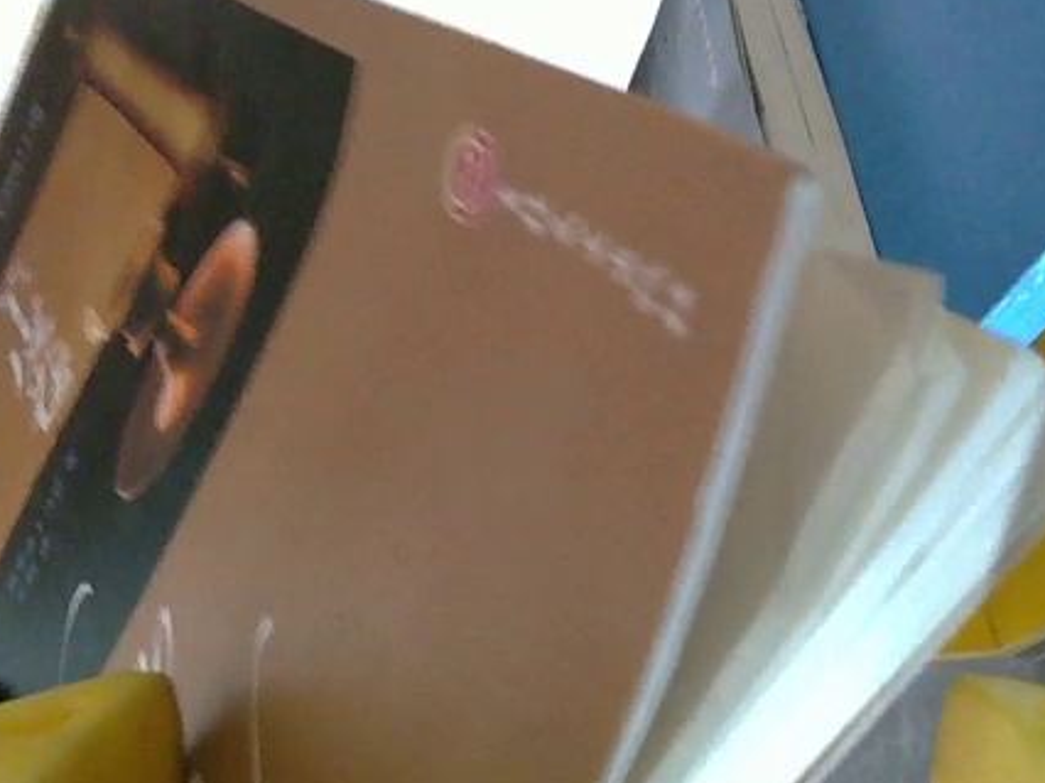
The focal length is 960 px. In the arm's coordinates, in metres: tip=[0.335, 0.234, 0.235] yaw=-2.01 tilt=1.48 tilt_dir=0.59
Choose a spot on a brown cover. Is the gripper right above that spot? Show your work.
Brown cover: at (428, 516)
Going straight down, the gripper lands at: (563, 721)
Offset right in the picture ≈ 0.014 m (measured parallel to the ground, though from here the point appears left of the landing spot)
Offset up in the picture ≈ 0.021 m
Picture right, in the arm's axes = (cos(yaw), sin(yaw)) = (cos(-2.01), sin(-2.01)) = (-0.425, -0.905)
Picture up, in the arm's axes = (-sin(yaw), cos(yaw)) = (0.905, -0.425)
Move = offset right * picture right + offset up * picture up = 0.014 * (-0.425, -0.905) + 0.021 * (0.905, -0.425) = (0.013, -0.022) m
Goal = tip + move = (0.335, 0.234) + (0.013, -0.022) = (0.348, 0.212) m
Length of the move = sqrt(0.013^2 + (-0.022)^2) = 0.026 m
Lined up (within 0.02 m)? 0.026 >= 0.02, so no
